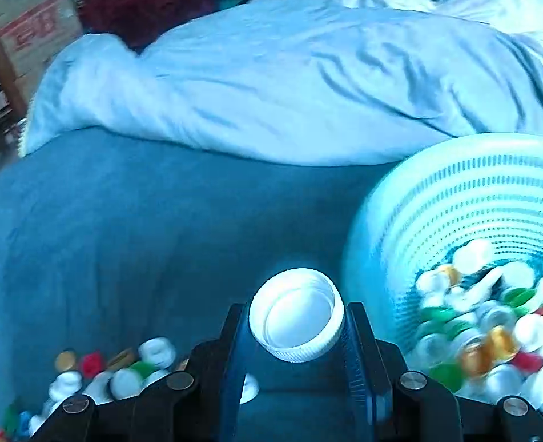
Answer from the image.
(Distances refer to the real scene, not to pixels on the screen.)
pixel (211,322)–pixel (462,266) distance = 28 centimetres
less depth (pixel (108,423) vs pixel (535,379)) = Pixel (108,423)
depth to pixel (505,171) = 33 centimetres
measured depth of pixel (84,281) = 48 centimetres
